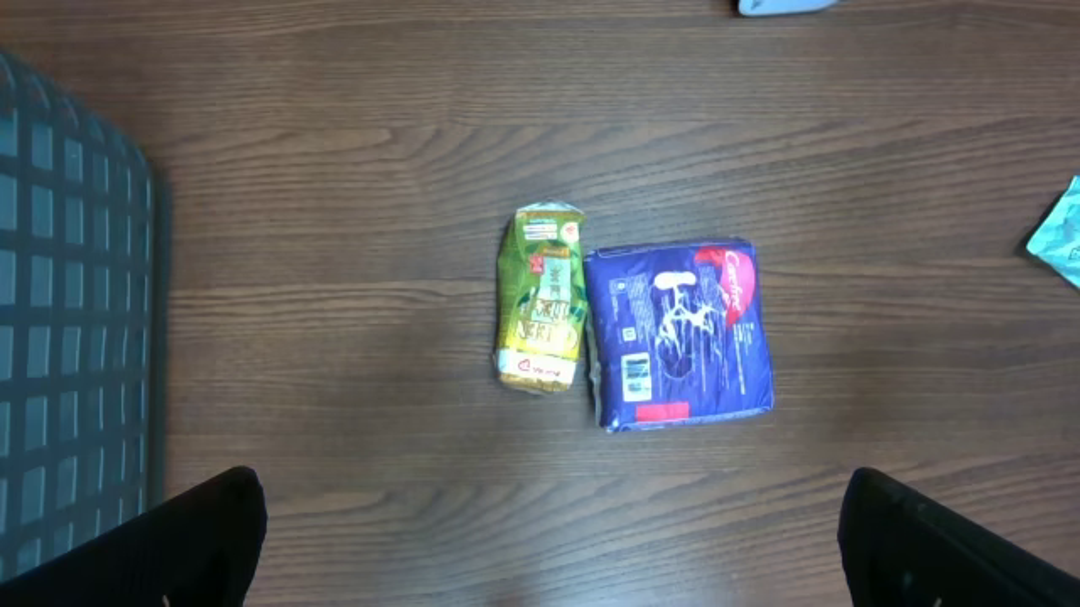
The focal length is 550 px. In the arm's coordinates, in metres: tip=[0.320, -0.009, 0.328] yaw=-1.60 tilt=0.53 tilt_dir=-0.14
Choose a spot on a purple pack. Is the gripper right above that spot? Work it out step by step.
Purple pack: at (680, 371)
Where the gripper would land: (512, 381)
Offset right in the image ~ 0.115 m
Offset up in the image ~ 0.009 m
Image right, in the arm's axes = (cos(yaw), sin(yaw)) = (cos(-1.60), sin(-1.60)) = (-0.029, -1.000)
Image up, in the arm's axes = (-sin(yaw), cos(yaw)) = (1.000, -0.029)
Move = offset right * image right + offset up * image up = 0.115 * (-0.029, -1.000) + 0.009 * (1.000, -0.029) = (0.006, -0.115) m
New position = tip + move = (0.320, -0.009) + (0.006, -0.115) = (0.326, -0.124) m
Distance to move = sqrt(0.006**2 + (-0.115)**2) = 0.115 m
Lined up (within 0.02 m)? 0.115 >= 0.02, so no
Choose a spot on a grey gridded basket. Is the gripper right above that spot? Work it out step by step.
Grey gridded basket: at (85, 211)
Where the gripper would land: (512, 381)
Offset right in the image ~ -0.261 m
Offset up in the image ~ 0.104 m
Image right, in the arm's axes = (cos(yaw), sin(yaw)) = (cos(-1.60), sin(-1.60)) = (-0.029, -1.000)
Image up, in the arm's axes = (-sin(yaw), cos(yaw)) = (1.000, -0.029)
Move = offset right * image right + offset up * image up = -0.261 * (-0.029, -1.000) + 0.104 * (1.000, -0.029) = (0.112, 0.258) m
New position = tip + move = (0.320, -0.009) + (0.112, 0.258) = (0.432, 0.249) m
Distance to move = sqrt(0.112**2 + 0.258**2) = 0.281 m
Lined up (within 0.02 m)? 0.281 >= 0.02, so no
